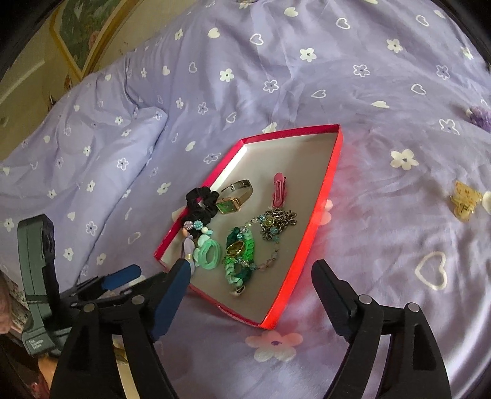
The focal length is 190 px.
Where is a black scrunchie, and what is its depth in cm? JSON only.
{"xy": [203, 214], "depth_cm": 27.7}
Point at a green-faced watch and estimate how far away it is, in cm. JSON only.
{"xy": [227, 204], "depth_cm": 27.2}
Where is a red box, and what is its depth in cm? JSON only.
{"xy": [306, 154], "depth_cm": 27.7}
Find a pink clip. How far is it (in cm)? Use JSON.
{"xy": [280, 180], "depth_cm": 24.9}
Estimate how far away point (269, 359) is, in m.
0.102
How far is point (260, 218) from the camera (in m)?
0.213
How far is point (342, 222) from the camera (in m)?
0.178
